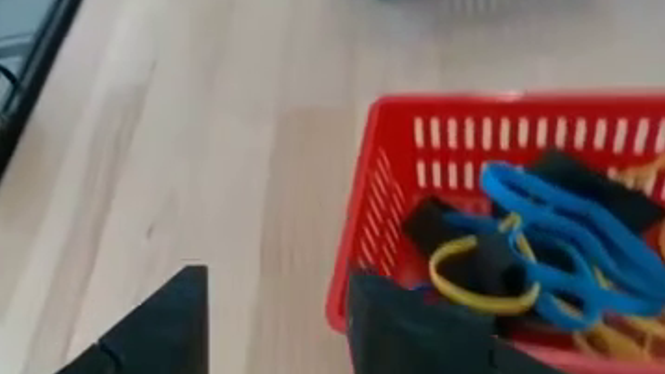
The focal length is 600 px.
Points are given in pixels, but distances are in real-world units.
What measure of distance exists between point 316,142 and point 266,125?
0.04m

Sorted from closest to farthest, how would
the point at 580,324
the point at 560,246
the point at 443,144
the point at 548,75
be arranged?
the point at 580,324
the point at 560,246
the point at 443,144
the point at 548,75

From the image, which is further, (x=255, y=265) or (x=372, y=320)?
(x=255, y=265)

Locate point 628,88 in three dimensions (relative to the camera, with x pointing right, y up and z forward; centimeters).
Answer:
(14.5, 4.9, 32.9)

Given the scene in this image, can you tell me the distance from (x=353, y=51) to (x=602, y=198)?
0.602 ft

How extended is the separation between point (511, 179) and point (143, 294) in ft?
0.59

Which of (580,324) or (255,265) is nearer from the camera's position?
(580,324)

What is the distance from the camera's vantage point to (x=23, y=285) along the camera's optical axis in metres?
0.31

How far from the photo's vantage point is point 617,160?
26.9 cm

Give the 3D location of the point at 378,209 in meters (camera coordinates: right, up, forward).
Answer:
(0.018, -0.009, 0.258)

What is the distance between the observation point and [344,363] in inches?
10.25

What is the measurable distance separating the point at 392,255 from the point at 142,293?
0.13 metres

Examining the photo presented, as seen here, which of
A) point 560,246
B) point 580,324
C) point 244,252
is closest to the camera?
point 580,324

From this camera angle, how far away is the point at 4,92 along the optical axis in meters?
0.40

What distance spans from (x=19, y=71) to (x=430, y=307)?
43.8 centimetres

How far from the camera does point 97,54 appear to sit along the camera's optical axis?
437 mm

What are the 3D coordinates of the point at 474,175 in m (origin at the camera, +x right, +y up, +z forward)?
(0.063, 0.005, 0.290)

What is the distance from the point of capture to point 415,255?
284mm

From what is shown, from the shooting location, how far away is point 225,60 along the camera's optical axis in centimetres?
40.2

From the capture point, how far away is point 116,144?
372 millimetres

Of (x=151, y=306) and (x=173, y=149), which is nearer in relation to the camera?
(x=151, y=306)

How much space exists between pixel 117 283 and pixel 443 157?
17.4 cm

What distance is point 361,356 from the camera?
0.328ft
